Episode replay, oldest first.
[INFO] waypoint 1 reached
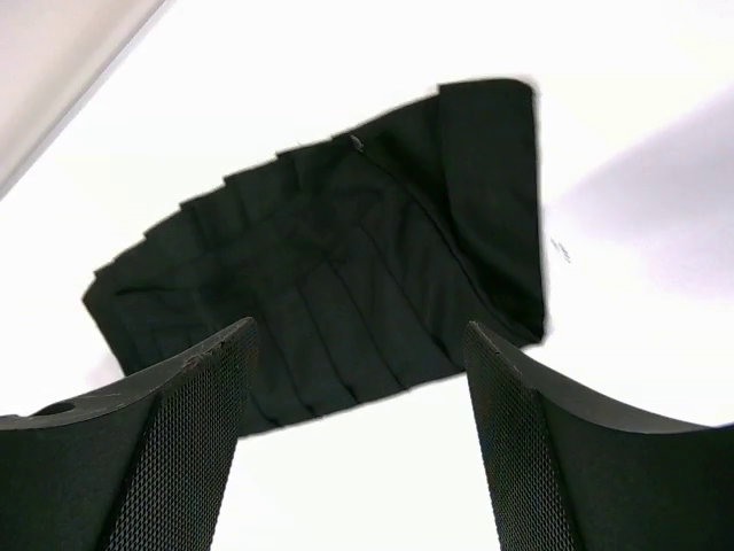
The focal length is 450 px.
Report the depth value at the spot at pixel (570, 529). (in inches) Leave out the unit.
2.8
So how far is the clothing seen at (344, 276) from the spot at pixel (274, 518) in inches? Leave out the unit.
10.2
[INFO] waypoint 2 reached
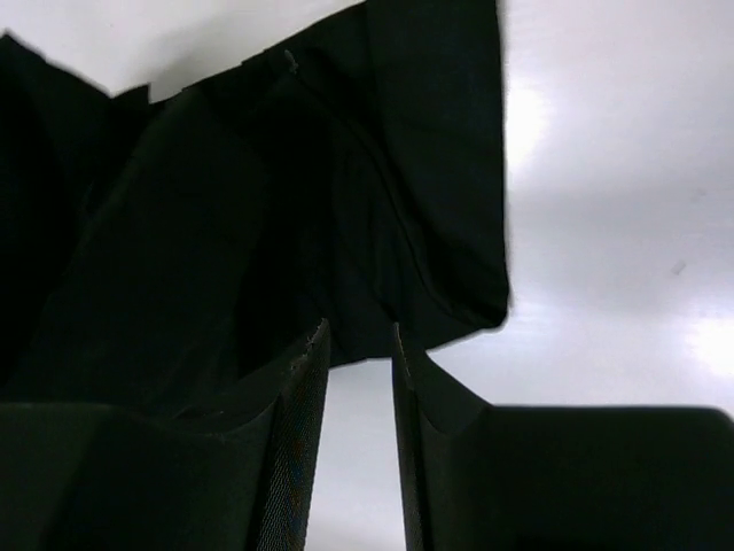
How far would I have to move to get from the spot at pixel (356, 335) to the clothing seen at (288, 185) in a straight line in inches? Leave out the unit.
4.2
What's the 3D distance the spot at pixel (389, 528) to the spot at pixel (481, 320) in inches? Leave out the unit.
9.1
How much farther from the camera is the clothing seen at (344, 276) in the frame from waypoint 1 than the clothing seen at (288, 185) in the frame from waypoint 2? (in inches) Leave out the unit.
3.0
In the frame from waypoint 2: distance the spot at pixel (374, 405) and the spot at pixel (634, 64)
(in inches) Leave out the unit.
10.4
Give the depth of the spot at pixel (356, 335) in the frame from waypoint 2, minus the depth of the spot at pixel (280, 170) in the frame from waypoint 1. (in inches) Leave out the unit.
-3.2
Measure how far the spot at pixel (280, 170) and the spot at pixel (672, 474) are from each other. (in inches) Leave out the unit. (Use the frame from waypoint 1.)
14.4
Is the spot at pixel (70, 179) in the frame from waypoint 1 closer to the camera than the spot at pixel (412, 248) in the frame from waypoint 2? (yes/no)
No.
